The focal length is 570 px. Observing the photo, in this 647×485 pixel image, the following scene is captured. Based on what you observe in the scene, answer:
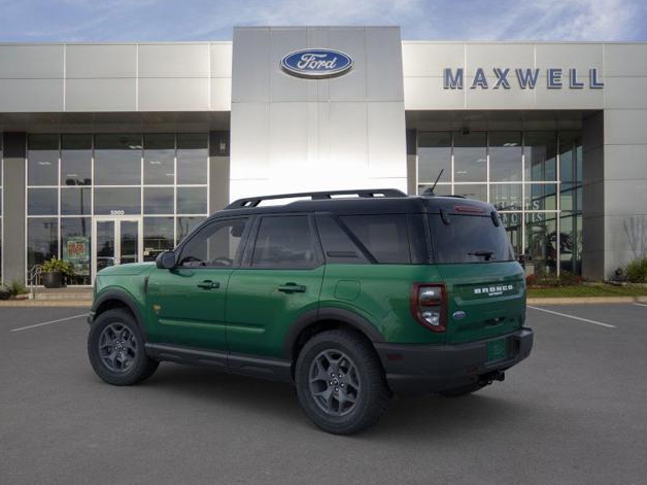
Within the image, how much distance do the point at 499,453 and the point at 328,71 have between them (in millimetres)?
14069

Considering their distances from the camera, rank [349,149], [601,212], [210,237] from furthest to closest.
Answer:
1. [601,212]
2. [349,149]
3. [210,237]

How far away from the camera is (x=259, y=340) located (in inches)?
191

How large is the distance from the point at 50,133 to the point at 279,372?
19064mm

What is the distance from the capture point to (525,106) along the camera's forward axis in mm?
18234

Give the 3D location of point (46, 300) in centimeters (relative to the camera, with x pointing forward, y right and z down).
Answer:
(1568, -756, 158)

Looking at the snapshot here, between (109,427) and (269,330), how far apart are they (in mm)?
1473

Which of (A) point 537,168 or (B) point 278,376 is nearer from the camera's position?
(B) point 278,376

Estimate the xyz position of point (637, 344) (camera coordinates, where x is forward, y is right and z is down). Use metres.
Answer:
(8.62, 4.70, 1.53)

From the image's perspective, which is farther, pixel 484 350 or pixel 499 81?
pixel 499 81

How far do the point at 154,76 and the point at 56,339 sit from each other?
10901mm

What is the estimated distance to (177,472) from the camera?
366cm

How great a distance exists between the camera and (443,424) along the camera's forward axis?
184 inches

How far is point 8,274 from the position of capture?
66.4 feet

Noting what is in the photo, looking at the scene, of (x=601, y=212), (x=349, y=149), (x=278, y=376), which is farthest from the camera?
(x=601, y=212)

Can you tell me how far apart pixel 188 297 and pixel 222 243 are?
65cm

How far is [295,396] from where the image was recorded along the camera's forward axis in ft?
18.2

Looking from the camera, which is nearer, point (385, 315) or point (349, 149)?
point (385, 315)

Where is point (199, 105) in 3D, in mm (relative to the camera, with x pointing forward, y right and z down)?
(17716, -3831, -4227)

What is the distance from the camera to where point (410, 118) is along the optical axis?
19.4 meters

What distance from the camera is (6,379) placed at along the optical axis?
6.33 metres

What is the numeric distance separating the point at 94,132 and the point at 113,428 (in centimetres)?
1803

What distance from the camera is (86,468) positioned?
147 inches
